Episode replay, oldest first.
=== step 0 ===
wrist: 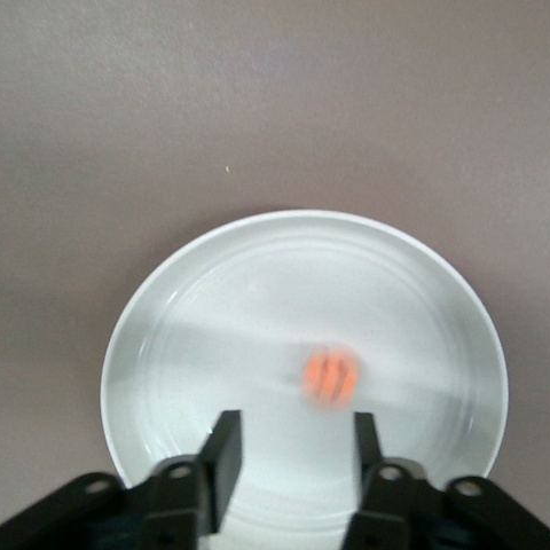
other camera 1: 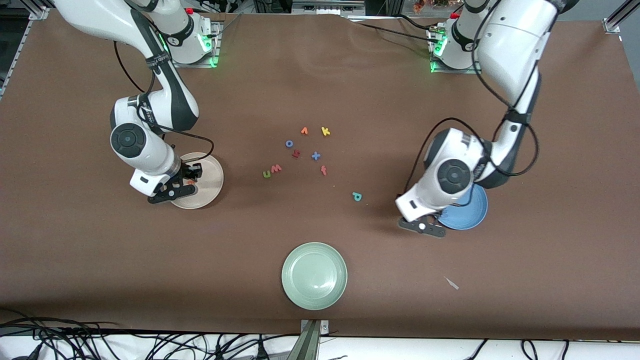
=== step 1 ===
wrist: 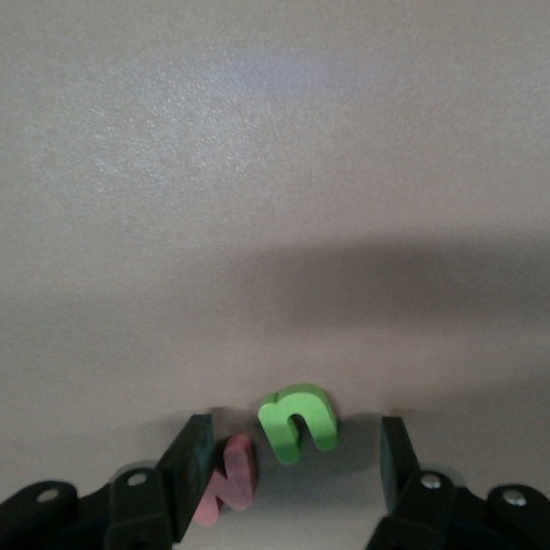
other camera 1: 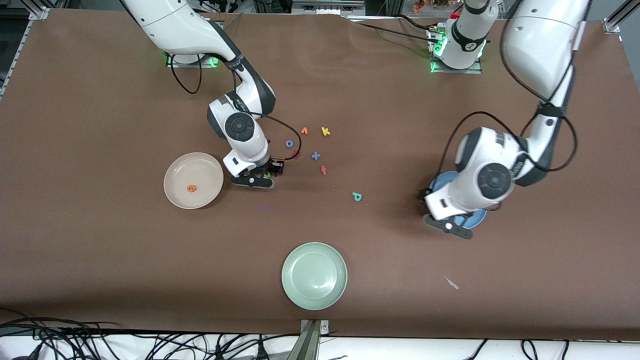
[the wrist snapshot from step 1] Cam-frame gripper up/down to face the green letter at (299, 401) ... up
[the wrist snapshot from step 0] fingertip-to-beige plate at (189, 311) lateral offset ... left 2 in
